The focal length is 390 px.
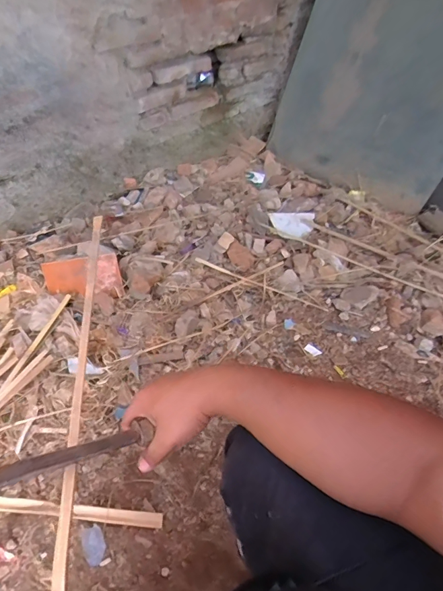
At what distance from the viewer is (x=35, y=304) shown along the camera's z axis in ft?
3.393

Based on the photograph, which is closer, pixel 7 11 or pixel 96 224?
pixel 96 224

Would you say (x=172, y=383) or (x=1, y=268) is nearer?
(x=172, y=383)

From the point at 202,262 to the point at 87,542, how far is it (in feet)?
2.438

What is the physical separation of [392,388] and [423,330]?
0.208m

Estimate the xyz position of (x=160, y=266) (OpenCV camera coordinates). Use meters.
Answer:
(-0.178, -0.083, 1.146)

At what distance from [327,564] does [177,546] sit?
457 mm

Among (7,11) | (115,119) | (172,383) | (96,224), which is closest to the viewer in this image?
(172,383)

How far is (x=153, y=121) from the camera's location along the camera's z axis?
140.1 centimetres

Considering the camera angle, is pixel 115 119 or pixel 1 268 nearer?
pixel 1 268

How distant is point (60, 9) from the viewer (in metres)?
1.033

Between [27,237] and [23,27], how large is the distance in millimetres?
581

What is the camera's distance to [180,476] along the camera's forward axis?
2.701 ft

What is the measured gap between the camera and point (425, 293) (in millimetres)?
1096

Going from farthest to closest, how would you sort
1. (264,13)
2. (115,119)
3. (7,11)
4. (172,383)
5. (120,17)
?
1. (264,13)
2. (115,119)
3. (120,17)
4. (7,11)
5. (172,383)

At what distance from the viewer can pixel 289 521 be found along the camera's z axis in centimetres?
40.6

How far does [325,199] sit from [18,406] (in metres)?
1.183

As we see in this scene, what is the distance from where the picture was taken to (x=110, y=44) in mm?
1167

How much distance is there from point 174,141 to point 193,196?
24.0 centimetres

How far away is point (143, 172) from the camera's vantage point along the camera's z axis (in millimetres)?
1463

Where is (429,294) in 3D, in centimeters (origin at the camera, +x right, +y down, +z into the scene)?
(57.9, -0.3, 109.6)

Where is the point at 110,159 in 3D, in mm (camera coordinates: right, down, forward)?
(-385, -469, 1359)

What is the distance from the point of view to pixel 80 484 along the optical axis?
32.23 inches
